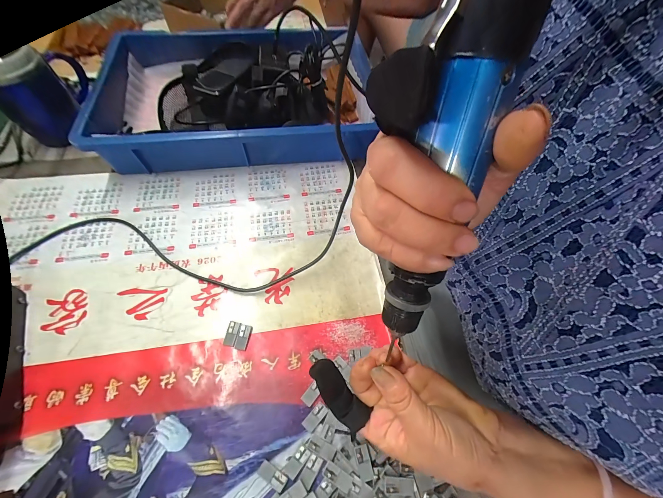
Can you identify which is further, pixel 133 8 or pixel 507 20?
pixel 133 8

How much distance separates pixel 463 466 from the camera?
0.626 feet

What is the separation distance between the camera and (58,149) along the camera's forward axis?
45.6 centimetres

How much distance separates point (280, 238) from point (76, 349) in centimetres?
26.2

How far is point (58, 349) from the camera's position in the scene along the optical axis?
311 millimetres

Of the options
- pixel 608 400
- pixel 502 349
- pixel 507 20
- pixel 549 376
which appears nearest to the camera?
pixel 507 20

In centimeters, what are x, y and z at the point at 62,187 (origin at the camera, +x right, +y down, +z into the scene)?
(-40.7, -9.4, 42.1)

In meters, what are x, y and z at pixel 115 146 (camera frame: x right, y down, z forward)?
(-0.290, -0.137, 0.373)

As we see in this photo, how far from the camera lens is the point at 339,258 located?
1.259ft

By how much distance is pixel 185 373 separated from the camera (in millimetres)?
310

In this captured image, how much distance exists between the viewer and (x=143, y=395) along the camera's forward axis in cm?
29.7

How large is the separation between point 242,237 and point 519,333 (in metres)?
0.33

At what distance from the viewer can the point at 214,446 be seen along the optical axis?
279mm

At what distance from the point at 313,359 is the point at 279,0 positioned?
60.1 cm

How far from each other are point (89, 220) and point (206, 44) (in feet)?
1.28

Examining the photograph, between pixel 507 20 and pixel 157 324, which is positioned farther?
pixel 157 324

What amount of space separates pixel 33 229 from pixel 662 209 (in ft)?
2.05

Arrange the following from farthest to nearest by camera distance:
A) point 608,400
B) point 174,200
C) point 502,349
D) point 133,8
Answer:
point 133,8, point 174,200, point 502,349, point 608,400

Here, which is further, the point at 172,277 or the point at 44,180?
the point at 44,180

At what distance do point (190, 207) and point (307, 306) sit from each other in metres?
0.23

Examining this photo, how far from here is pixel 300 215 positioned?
16.37 inches

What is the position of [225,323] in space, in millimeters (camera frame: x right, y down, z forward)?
(-128, 89, 335)

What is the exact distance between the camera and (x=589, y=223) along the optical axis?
0.584ft
